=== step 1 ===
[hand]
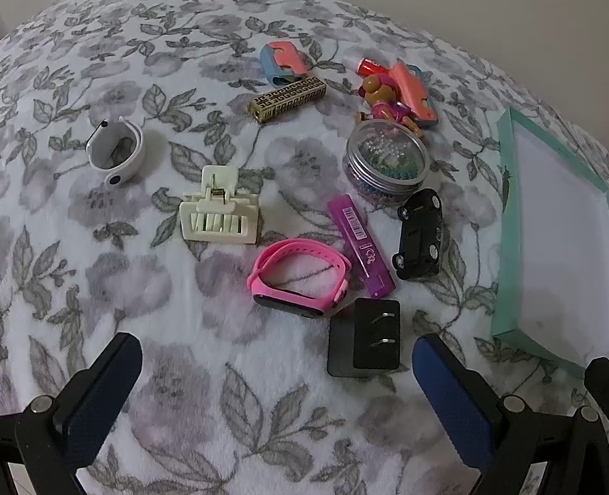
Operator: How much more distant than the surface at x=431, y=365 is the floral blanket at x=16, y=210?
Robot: 9.9 centimetres
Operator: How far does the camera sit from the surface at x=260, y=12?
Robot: 37.3 centimetres
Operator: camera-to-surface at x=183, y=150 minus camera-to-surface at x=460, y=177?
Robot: -3.8 centimetres
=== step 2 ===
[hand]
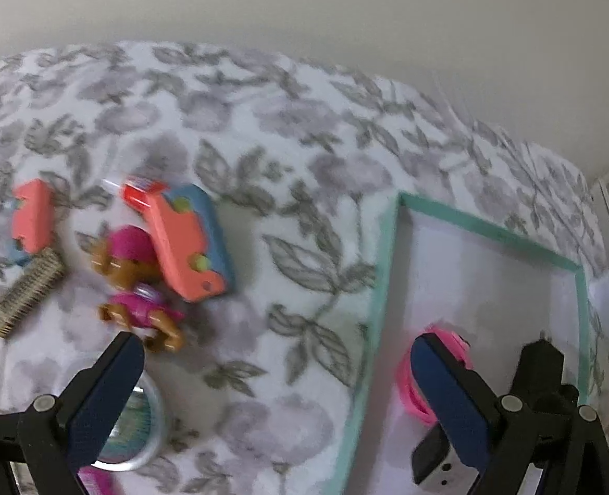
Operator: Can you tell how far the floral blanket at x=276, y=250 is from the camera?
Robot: 21.9 centimetres
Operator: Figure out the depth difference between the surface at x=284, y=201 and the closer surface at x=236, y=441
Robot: 7.3 centimetres
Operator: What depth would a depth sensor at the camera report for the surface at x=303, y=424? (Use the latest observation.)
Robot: 17.4 centimetres
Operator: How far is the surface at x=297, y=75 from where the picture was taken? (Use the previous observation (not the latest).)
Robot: 28.7 centimetres
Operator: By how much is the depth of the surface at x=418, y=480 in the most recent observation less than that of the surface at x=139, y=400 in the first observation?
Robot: 2.3 centimetres
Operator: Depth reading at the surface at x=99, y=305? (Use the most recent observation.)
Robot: 18.0 centimetres
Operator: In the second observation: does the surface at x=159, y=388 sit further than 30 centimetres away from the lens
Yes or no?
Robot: no
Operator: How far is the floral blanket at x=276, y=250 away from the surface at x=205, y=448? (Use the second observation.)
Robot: 13.8 centimetres
